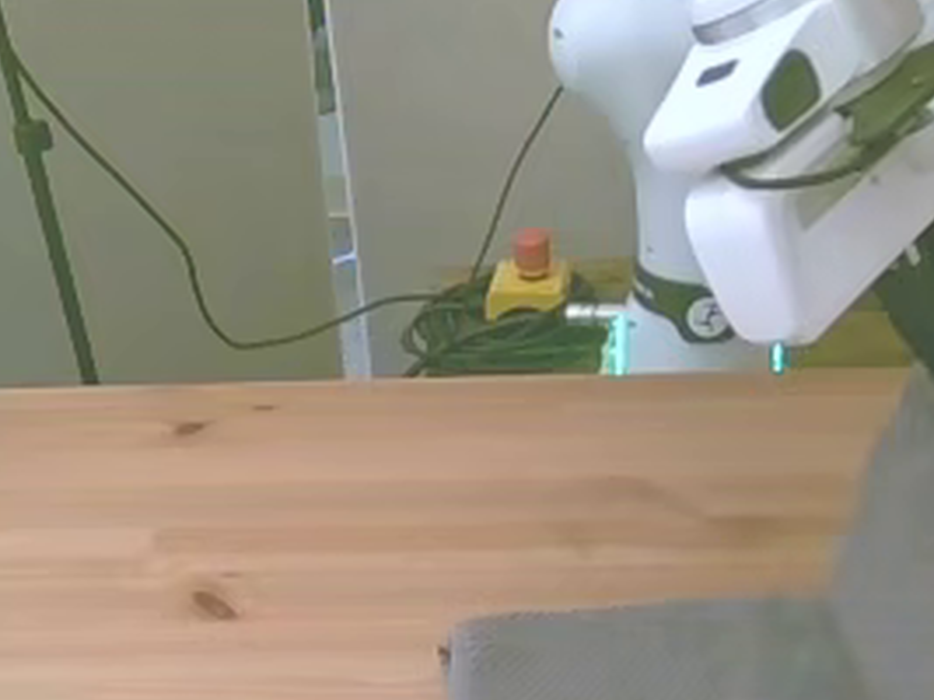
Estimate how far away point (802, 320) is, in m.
0.559
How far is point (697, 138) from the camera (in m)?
0.546
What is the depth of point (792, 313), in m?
0.555
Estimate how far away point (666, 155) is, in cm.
56.4
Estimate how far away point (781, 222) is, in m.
0.548
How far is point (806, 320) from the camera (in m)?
0.560
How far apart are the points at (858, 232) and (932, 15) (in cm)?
10.8
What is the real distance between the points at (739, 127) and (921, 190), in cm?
11.4
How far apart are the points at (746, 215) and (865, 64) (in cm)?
7.7
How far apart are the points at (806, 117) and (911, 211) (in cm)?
8.4
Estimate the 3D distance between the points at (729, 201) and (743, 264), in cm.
2.6
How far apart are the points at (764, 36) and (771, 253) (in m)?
0.086
